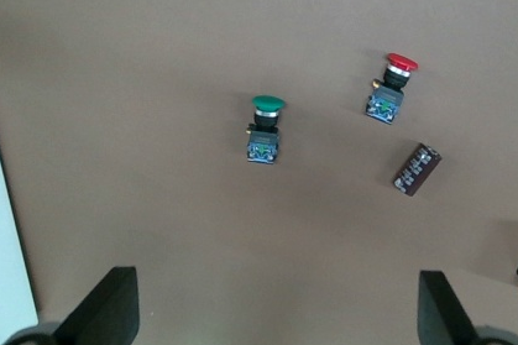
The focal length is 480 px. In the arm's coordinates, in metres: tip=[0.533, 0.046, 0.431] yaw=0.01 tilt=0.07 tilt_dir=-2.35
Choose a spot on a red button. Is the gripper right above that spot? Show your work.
Red button: pixel (392, 85)
Spot straight below the gripper: (320, 97)
Error right in the picture ≈ 0.086 m
Error up in the picture ≈ 0.017 m
Picture right, in the arm's axes = (cos(yaw), sin(yaw)) = (cos(0.01), sin(0.01)) = (1.000, 0.010)
Picture up, in the arm's axes = (-sin(yaw), cos(yaw)) = (-0.010, 1.000)
Move = error right * picture right + error up * picture up = 0.086 * (1.000, 0.010) + 0.017 * (-0.010, 1.000) = (0.086, 0.018) m
New position = tip + move = (0.533, 0.046) + (0.086, 0.018) = (0.619, 0.064) m
Distance to move = sqrt(0.086^2 + 0.018^2) = 0.088 m
Lined up (within 0.02 m)? 0.088 >= 0.02, so no
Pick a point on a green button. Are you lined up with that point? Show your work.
Green button: pixel (265, 129)
Spot straight below the gripper: (320, 97)
Error right in the picture ≈ -0.066 m
Error up in the picture ≈ -0.035 m
Picture right, in the arm's axes = (cos(yaw), sin(yaw)) = (cos(0.01), sin(0.01)) = (1.000, 0.010)
Picture up, in the arm's axes = (-sin(yaw), cos(yaw)) = (-0.010, 1.000)
Move = error right * picture right + error up * picture up = -0.066 * (1.000, 0.010) + (-0.035) * (-0.010, 1.000) = (-0.066, -0.036) m
New position = tip + move = (0.533, 0.046) + (-0.066, -0.036) = (0.467, 0.010) m
Distance to move = sqrt((-0.066)^2 + (-0.036)^2) = 0.075 m
Lined up (within 0.02 m)? 0.075 >= 0.02, so no
